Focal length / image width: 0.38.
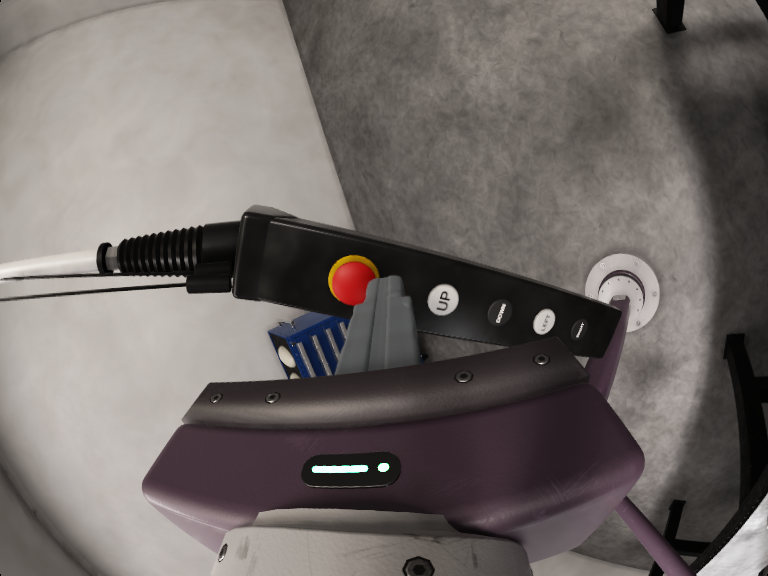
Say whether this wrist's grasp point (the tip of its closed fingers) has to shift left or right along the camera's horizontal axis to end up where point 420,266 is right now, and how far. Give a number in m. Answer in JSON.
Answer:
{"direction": "right", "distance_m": 0.025}

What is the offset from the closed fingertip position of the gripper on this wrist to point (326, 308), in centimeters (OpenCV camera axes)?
(-4.7, 1.2, 3.2)

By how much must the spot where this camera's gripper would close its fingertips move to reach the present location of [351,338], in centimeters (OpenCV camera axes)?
(-1.6, 1.7, -6.9)

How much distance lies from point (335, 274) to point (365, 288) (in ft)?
0.08

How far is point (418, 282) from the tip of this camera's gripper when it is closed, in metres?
0.04

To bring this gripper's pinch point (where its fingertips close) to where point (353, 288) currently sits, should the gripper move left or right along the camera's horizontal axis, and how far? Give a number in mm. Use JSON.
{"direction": "left", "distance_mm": 24}

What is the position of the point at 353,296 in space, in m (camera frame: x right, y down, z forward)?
(-0.022, 0.006, 0.203)

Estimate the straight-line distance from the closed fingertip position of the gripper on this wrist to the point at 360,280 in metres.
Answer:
0.03

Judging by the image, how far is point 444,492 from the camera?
0.04 m

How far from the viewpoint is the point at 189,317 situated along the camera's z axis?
61.66 inches

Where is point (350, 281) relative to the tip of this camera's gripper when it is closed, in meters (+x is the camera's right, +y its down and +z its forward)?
(-0.026, -0.009, 0.014)

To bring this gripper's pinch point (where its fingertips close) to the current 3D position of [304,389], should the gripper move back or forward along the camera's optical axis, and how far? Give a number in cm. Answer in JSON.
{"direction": "back", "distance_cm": 11.3}

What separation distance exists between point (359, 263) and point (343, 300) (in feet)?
0.10

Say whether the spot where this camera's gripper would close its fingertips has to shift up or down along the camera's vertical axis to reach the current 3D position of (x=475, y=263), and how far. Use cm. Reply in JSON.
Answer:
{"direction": "up", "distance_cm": 2.5}

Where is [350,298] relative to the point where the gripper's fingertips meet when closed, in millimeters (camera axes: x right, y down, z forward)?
(-26, 3, 17)

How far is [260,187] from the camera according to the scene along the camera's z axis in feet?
6.19

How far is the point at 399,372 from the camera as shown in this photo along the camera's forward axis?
7.3 cm

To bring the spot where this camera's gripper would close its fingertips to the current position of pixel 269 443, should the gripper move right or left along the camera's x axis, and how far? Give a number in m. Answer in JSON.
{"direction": "left", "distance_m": 0.028}

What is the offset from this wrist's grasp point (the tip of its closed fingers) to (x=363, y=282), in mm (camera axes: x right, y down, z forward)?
(-17, -8, 15)

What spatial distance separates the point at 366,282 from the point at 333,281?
23 mm
